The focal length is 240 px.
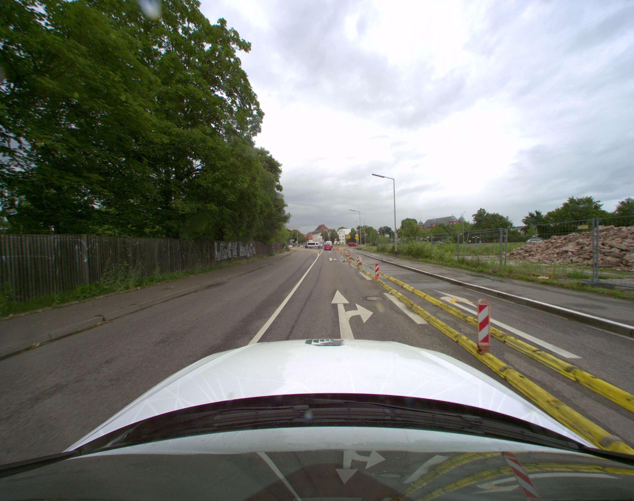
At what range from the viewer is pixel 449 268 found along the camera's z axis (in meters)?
12.3

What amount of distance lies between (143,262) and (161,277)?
3.36ft

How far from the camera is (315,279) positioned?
33.1 feet

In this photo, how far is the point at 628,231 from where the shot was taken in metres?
12.1

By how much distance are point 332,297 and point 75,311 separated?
6.03 meters

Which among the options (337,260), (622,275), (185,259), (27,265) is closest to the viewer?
(27,265)

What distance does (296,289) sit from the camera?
7951mm

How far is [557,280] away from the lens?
298 inches

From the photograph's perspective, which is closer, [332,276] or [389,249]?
[332,276]

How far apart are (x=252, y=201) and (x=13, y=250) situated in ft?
30.0

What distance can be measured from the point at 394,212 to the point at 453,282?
17733 mm

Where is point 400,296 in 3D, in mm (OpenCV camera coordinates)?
(2192, 1295, 6590)

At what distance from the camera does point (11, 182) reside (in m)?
7.49

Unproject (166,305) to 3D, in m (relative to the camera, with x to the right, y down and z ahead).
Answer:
(-4.07, 1.46, 6.22)

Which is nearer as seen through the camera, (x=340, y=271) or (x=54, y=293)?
(x=54, y=293)

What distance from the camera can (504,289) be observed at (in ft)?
22.3

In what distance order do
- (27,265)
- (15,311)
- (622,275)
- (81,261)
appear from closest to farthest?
(15,311) → (27,265) → (81,261) → (622,275)

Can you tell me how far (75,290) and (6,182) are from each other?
4.71 m

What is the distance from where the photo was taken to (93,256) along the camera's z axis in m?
8.00

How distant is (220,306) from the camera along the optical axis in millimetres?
5993

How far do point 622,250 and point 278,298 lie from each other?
15702mm

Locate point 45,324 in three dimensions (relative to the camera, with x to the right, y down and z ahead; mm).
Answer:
(-5281, 1431, 4534)

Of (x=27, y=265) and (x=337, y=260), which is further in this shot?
(x=337, y=260)
